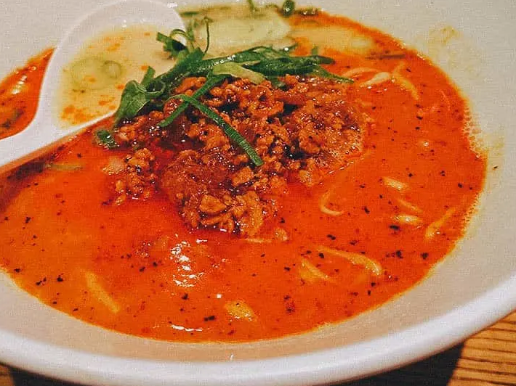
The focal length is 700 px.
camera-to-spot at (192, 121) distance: 25cm
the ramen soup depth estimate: 23cm
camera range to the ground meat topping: 23cm
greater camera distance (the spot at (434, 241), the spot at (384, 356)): the spot at (434, 241)
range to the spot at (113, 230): 22cm
